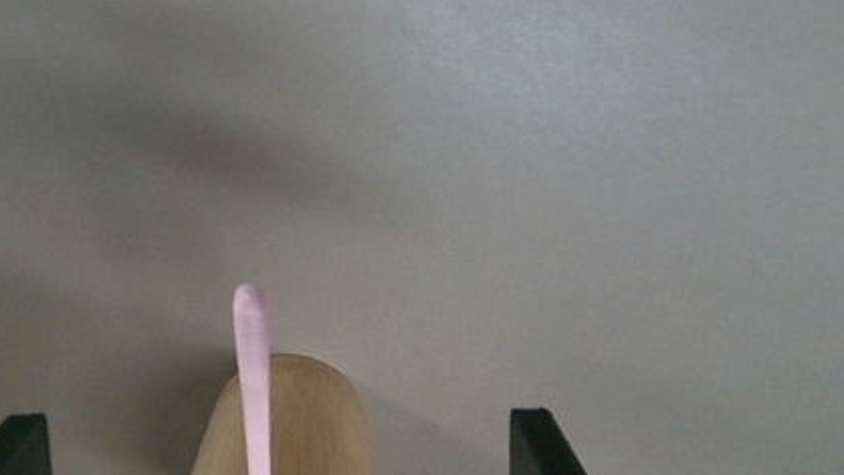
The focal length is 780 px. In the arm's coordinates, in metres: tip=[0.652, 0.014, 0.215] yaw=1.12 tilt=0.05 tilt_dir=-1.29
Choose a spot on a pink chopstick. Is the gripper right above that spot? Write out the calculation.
Pink chopstick: at (251, 304)
Where the gripper would land: (321, 197)
Offset right in the image: about -0.010 m
Offset up in the image: about 0.016 m (measured parallel to the ground, though from here the point appears below the landing spot)
Image right, in the arm's axes = (cos(yaw), sin(yaw)) = (cos(1.12), sin(1.12)) = (0.436, 0.900)
Image up, in the arm's axes = (-sin(yaw), cos(yaw)) = (-0.900, 0.436)
Move = offset right * image right + offset up * image up = -0.010 * (0.436, 0.900) + 0.016 * (-0.900, 0.436) = (-0.019, -0.002) m
Target = tip + move = (0.652, 0.014) + (-0.019, -0.002) = (0.633, 0.012) m
Distance to move = sqrt((-0.019)^2 + (-0.002)^2) = 0.019 m
Lined up (within 0.02 m)? 0.019 < 0.02, so yes
